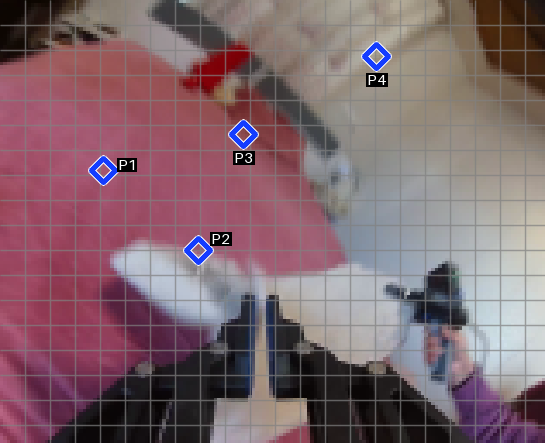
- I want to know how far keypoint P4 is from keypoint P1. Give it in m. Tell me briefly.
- Roughly 2.12 meters in a straight line.
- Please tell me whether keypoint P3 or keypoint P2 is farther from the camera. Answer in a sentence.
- Keypoint P3 is the more distant one.
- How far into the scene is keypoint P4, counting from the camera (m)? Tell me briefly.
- Roughly 1.52 meters from the viewpoint.
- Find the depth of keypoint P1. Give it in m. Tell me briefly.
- Maybe 0.36 meters.
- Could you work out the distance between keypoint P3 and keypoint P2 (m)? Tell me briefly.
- 1.09 meters
